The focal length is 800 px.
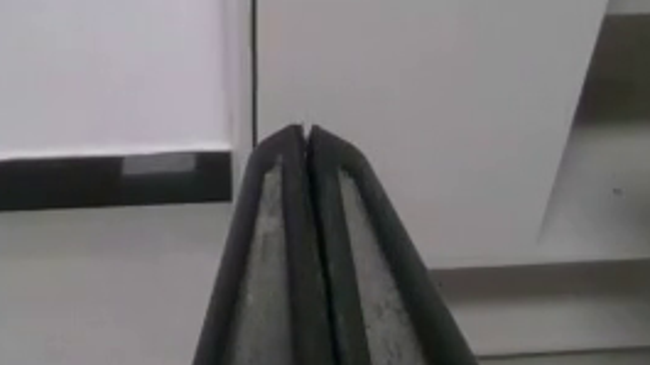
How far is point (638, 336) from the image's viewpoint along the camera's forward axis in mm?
787

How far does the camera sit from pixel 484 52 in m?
0.54

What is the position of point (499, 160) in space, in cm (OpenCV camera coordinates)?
(12.5, -1.6, 60.5)

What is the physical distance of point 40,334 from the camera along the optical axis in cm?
73.2

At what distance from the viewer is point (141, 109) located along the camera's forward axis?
0.81m

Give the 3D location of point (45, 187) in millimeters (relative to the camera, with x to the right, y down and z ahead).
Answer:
(-301, 5, 829)

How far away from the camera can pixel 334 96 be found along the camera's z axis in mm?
544

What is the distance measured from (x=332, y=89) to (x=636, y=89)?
16.67 inches

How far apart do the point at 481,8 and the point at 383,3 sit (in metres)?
0.06

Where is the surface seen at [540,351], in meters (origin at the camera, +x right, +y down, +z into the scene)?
(0.199, 0.159, 0.775)

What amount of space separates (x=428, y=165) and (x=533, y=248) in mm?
138

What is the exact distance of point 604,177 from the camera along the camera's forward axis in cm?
74.1

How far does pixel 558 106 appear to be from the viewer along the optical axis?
577 millimetres

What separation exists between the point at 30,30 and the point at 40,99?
75 mm

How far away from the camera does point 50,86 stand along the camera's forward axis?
30.45 inches

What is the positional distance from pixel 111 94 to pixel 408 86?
36.2 centimetres

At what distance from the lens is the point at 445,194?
0.62 metres
